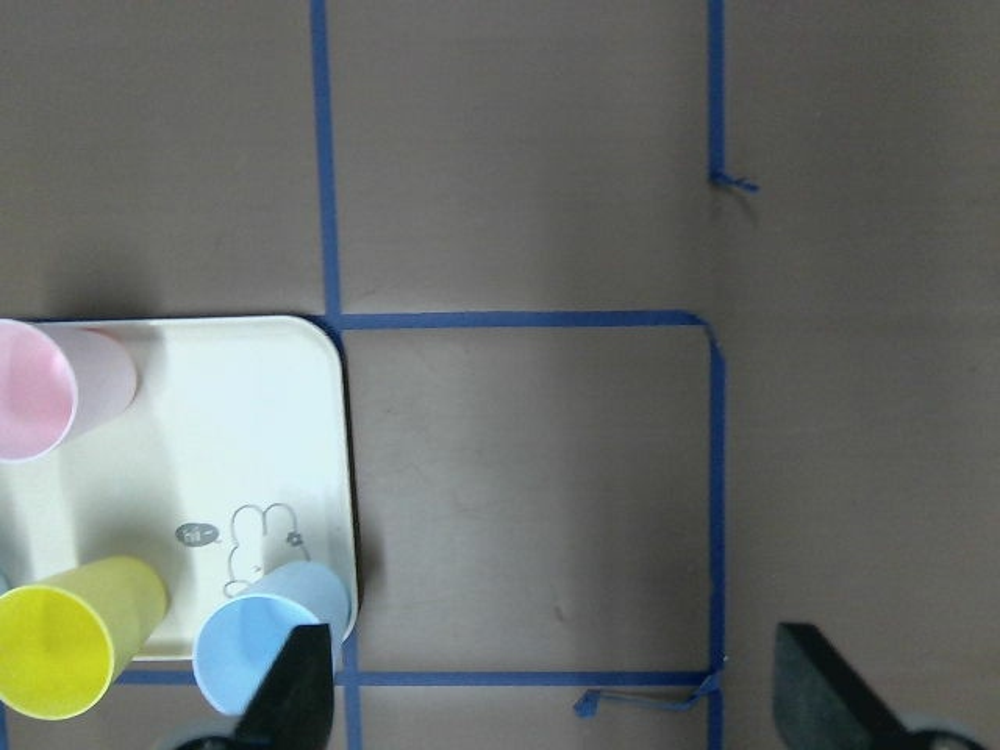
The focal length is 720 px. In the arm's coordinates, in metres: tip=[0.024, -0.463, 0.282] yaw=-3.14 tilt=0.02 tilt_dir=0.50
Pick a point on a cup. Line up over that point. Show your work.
Cup: at (74, 625)
Going straight down, the gripper lands at: (532, 416)
Gap right in the image: about -0.264 m
Gap up in the image: about -0.110 m
Image right, in the arm's axes = (cos(yaw), sin(yaw)) = (cos(-3.14), sin(-3.14)) = (-1.000, -0.002)
Image up, in the arm's axes = (-sin(yaw), cos(yaw)) = (0.002, -1.000)
Move = gap right * image right + gap up * image up = -0.264 * (-1.000, -0.002) + (-0.110) * (0.002, -1.000) = (0.264, 0.111) m
Goal = tip + move = (0.024, -0.463) + (0.264, 0.111) = (0.288, -0.352) m
Length of the move = sqrt(0.264^2 + 0.111^2) = 0.286 m
Lined up before the move (within 0.02 m)? 0.286 >= 0.02, so no
